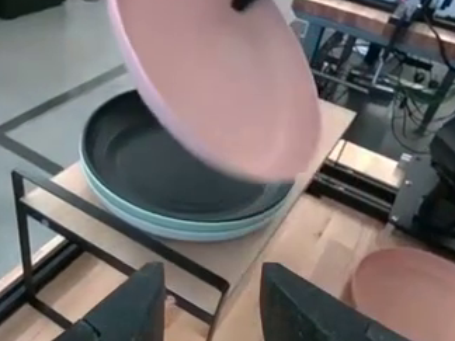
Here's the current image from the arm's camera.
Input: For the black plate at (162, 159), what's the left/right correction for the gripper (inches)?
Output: 1.0 inches left
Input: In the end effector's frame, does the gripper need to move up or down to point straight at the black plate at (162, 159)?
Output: down
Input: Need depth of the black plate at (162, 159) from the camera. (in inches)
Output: 17.1 inches
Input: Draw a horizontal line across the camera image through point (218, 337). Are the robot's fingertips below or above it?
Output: above
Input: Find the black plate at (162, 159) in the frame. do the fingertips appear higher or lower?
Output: lower
